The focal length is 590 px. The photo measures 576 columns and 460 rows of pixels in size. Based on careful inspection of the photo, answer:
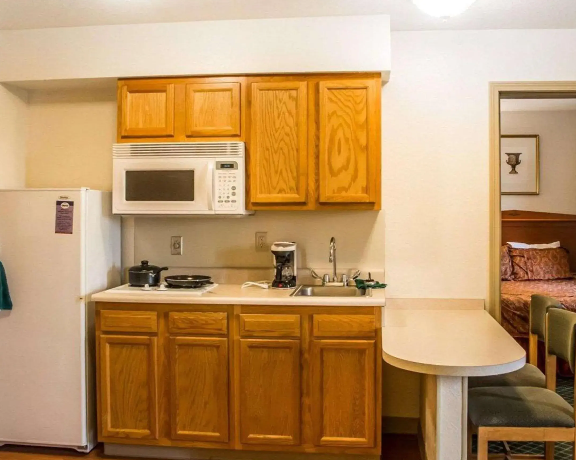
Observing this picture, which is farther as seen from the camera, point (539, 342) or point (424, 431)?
point (539, 342)

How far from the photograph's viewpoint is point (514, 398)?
262 cm

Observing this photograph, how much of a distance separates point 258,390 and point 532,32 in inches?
102

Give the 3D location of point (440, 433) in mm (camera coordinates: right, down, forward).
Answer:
(614, 818, 2404)

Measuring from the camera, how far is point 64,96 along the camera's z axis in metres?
3.72

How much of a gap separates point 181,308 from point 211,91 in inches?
48.1

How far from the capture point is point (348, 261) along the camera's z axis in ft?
11.7

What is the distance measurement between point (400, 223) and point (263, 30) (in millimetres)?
1392

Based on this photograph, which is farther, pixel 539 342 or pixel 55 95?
pixel 539 342

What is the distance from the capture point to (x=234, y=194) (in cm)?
324

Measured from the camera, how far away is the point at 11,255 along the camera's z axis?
323 cm

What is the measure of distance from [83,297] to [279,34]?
181 centimetres

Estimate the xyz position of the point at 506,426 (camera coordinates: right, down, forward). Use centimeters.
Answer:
(91, 81, 248)

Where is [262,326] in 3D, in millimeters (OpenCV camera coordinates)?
(-132, 501, 3071)

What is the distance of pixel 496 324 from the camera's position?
3055 mm

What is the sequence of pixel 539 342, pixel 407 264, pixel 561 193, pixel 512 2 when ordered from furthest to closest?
pixel 561 193
pixel 539 342
pixel 407 264
pixel 512 2

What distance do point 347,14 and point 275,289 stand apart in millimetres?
1585

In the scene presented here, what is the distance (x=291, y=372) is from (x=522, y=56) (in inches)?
89.4

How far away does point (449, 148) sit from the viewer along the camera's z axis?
3.51m

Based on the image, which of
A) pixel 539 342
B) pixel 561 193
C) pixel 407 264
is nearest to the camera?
pixel 407 264

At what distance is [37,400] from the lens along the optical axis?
326 cm

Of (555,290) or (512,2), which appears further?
(555,290)

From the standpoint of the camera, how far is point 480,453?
8.20 feet
